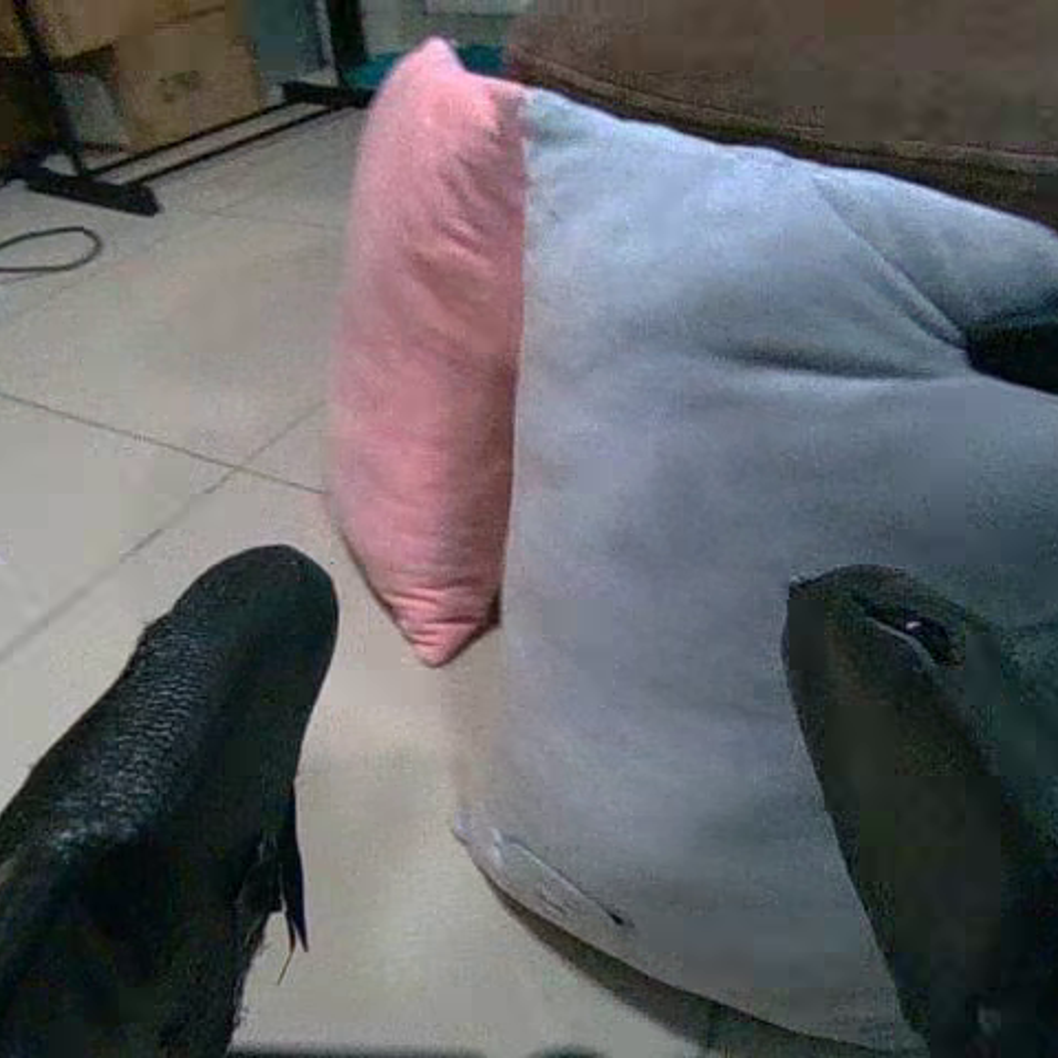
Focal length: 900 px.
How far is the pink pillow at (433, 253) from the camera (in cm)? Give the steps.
Physical size ≈ 39.0 cm
Edge pixels: (406, 636), (449, 47)
Size in the image = √((449 - 406)² + (636 - 47)²) = 591 px
Distance = focal length · physical size / size in the image = 900 · 39.0 / 591 = 59.4 cm
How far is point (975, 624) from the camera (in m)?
0.07
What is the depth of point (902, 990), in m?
0.08
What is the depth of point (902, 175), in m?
0.39
